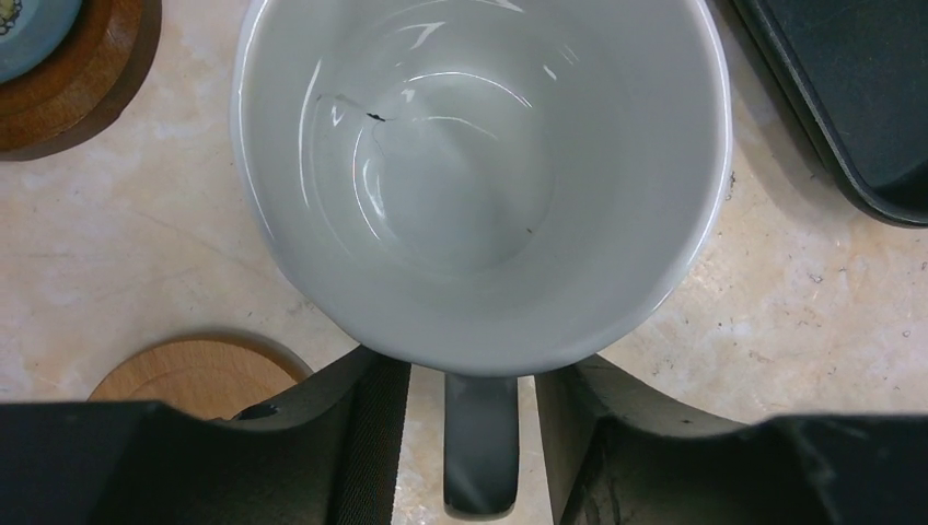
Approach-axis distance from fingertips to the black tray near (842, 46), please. Roughly 10.2cm.
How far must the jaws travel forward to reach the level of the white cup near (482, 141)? Roughly 2.5cm.
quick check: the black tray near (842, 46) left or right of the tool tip Right, that's it.
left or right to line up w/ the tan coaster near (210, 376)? Left, I think.
